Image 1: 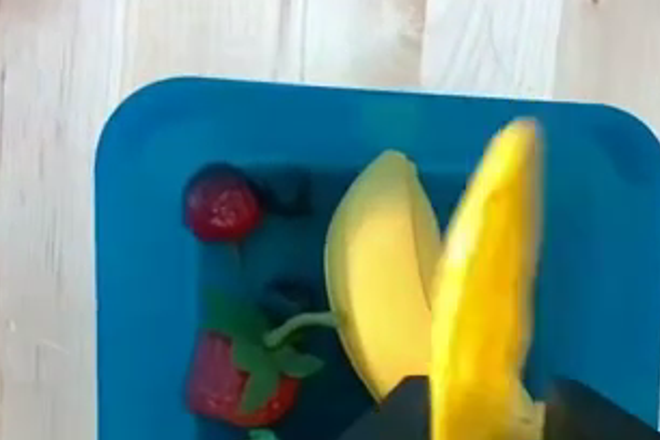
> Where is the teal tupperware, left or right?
right
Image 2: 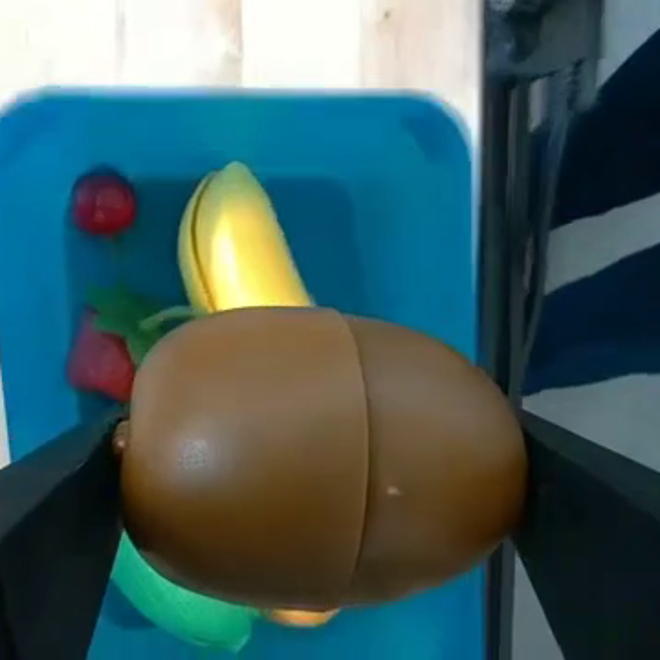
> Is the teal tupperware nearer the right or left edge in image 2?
left
